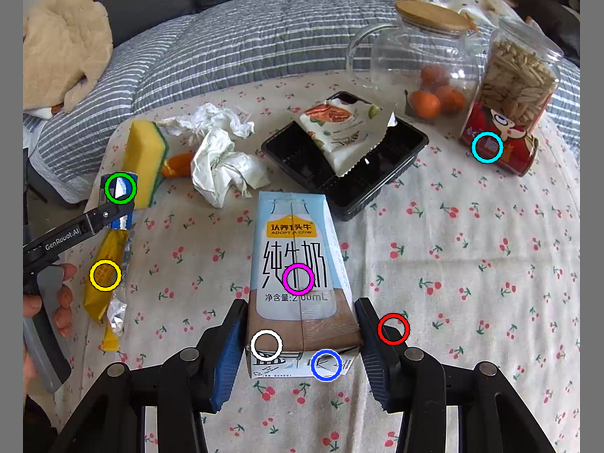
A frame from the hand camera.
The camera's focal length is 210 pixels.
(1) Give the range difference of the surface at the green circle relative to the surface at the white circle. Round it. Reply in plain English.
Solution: Just about 0.11 meters.
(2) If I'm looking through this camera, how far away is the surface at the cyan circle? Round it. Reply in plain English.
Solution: Around 0.20 meters.
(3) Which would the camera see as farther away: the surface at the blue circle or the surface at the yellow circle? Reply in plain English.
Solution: The surface at the yellow circle is further away.
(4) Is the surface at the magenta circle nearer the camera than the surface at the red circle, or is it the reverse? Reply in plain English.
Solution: The surface at the red circle, it seems.
